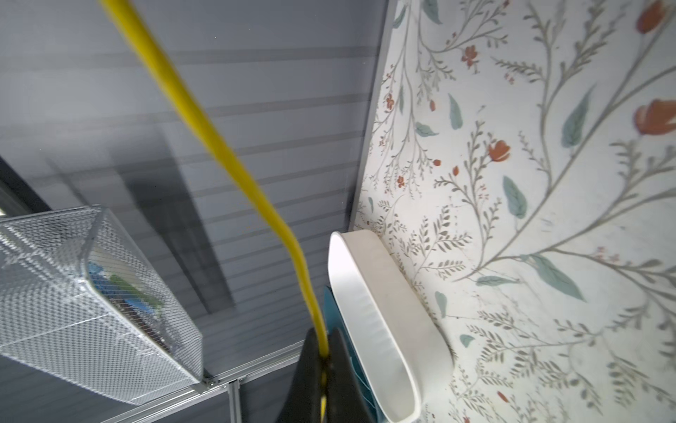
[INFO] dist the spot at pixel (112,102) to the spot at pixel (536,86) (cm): 37.5
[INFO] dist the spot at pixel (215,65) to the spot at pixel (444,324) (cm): 38.2
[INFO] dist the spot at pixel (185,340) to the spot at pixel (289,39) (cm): 49.6
